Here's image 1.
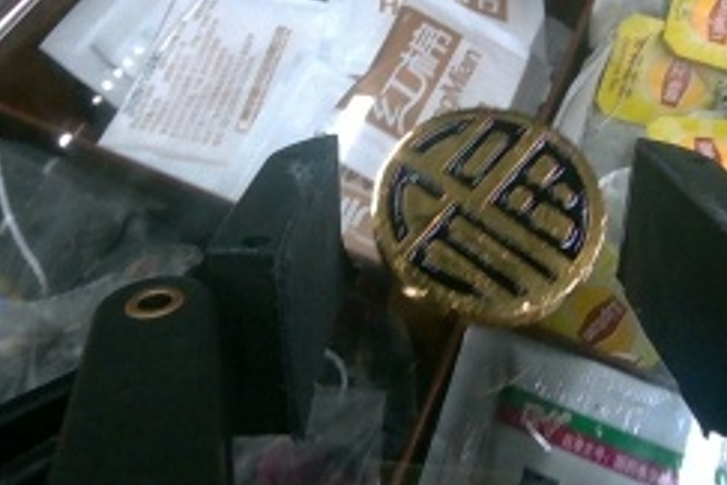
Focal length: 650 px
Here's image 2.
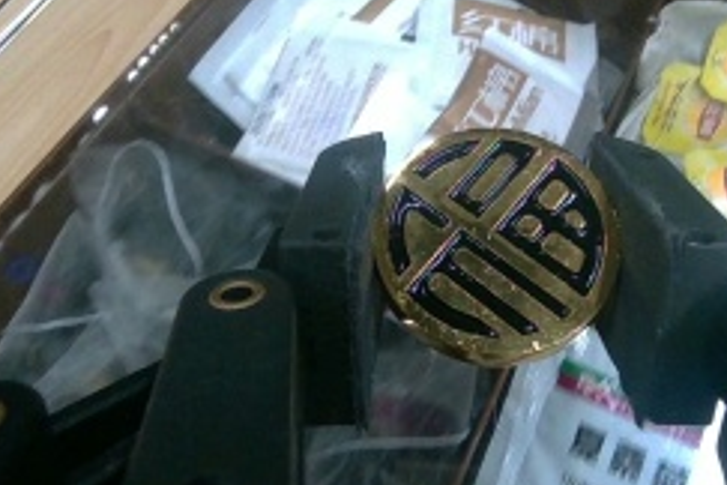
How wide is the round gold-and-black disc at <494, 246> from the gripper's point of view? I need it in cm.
3.4 centimeters

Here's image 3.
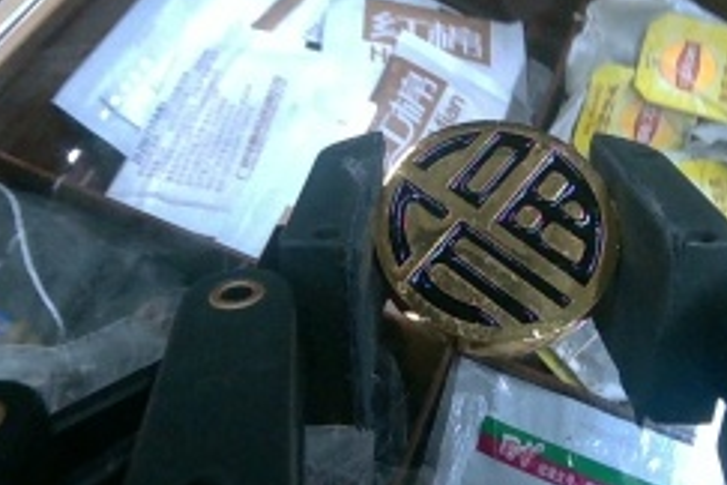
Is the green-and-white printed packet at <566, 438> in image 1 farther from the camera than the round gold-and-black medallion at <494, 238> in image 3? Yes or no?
yes

